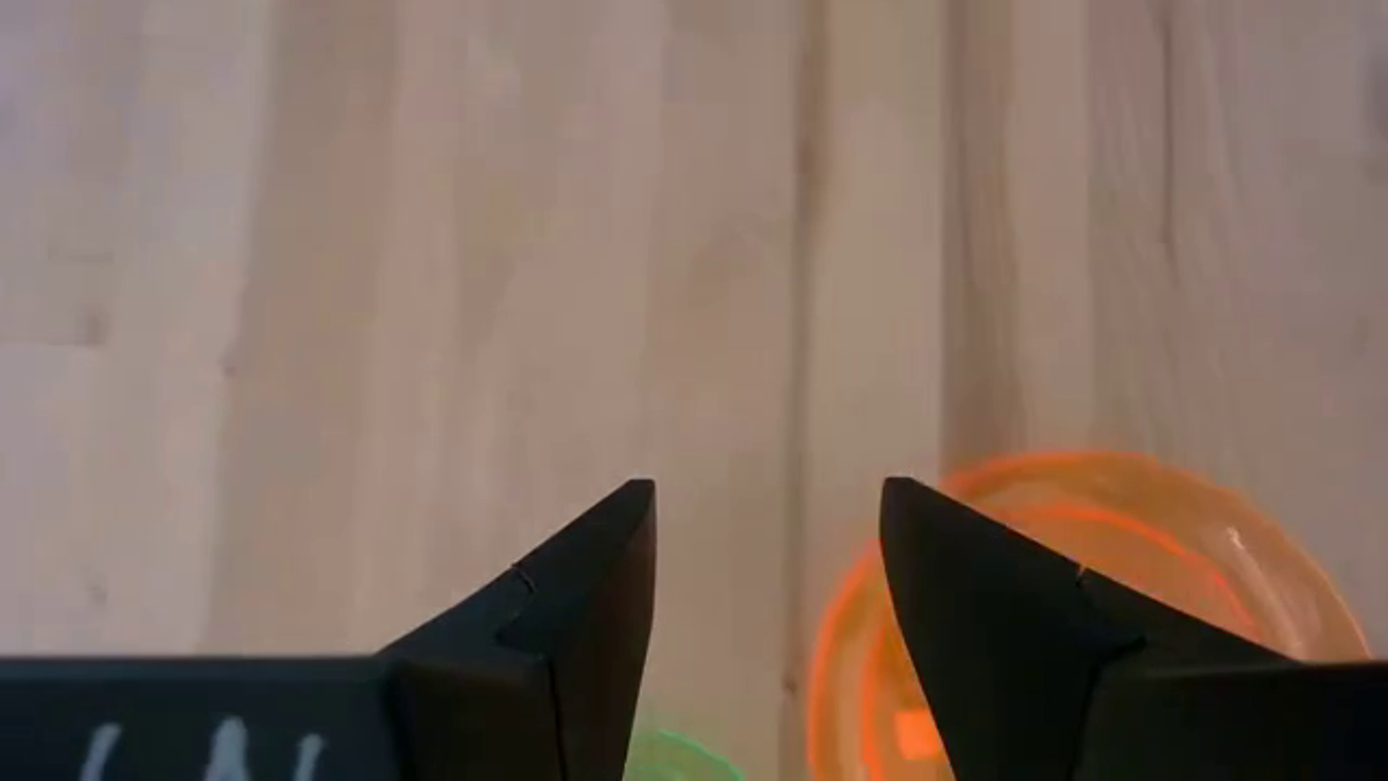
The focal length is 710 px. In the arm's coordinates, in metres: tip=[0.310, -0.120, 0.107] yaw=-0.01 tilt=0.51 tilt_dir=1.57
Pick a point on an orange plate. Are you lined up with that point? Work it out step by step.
Orange plate: at (1215, 545)
Going straight down, the gripper lands at: (737, 516)
Error right in the image ≈ 0.143 m
Error up in the image ≈ -0.011 m
Image right, in the arm's axes = (cos(yaw), sin(yaw)) = (cos(-0.01), sin(-0.01)) = (1.000, -0.010)
Image up, in the arm's axes = (-sin(yaw), cos(yaw)) = (0.010, 1.000)
Move = error right × image right + error up × image up = 0.143 × (1.000, -0.010) + (-0.011) × (0.010, 1.000) = (0.143, -0.012) m
Goal = tip + move = (0.310, -0.120) + (0.143, -0.012) = (0.453, -0.132) m
Length of the move = √(0.143² + (-0.012)²) = 0.144 m
Lined up (within 0.02 m)? 0.144 ≥ 0.02, so no
